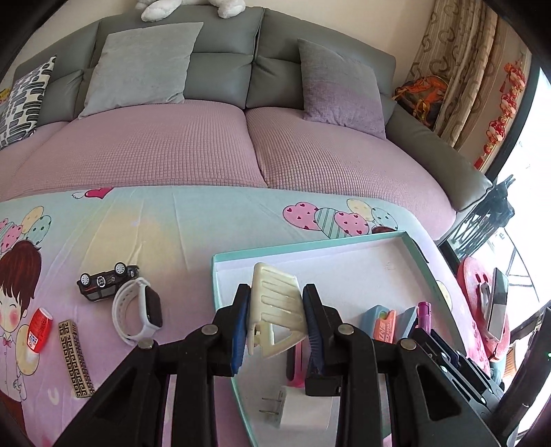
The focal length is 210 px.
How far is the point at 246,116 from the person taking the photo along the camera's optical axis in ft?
2.301

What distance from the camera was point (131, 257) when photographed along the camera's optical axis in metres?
0.202

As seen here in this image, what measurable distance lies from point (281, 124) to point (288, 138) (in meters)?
0.114

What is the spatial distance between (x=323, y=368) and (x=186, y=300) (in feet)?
0.551

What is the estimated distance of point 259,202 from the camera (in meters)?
0.311

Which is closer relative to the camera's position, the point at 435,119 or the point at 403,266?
the point at 403,266

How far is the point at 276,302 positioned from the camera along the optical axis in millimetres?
105

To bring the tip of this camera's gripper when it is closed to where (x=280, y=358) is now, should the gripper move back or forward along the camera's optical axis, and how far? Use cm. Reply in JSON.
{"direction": "forward", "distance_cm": 4.5}

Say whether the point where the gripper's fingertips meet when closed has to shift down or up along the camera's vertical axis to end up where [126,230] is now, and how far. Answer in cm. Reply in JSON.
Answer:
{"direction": "up", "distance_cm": 4.3}

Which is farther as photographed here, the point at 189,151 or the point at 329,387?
the point at 189,151

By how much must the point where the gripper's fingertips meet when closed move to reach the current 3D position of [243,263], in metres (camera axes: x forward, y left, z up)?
(0.091, 0.033, 0.006)

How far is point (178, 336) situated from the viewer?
0.169 metres

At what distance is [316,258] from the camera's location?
25.8 centimetres

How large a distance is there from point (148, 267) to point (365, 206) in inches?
14.50

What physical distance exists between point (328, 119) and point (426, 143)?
1.754ft

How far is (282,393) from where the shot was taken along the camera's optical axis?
0.142 metres

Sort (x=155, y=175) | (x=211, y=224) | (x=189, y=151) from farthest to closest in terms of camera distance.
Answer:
(x=189, y=151)
(x=155, y=175)
(x=211, y=224)

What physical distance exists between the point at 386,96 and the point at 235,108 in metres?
0.850

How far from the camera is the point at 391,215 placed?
0.373 metres

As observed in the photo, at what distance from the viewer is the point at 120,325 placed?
0.480 ft

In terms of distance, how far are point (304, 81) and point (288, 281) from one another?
79.7cm

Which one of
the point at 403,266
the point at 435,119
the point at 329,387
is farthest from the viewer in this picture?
the point at 435,119

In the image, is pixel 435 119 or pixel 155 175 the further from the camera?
pixel 435 119

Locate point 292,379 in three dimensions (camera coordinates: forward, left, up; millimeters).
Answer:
(153, -16, -124)

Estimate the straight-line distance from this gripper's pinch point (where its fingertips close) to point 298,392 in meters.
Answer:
0.094

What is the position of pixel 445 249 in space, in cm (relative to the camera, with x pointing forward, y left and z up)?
(115.0, -122.8, -8.8)

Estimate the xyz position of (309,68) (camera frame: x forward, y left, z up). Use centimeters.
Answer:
(59.9, -13.0, 62.9)
